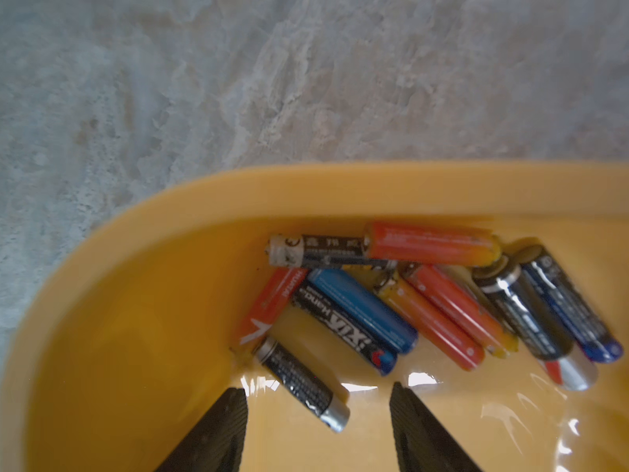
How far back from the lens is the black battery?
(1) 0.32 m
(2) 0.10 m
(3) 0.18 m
2
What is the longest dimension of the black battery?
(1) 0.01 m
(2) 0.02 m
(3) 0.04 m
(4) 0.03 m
3
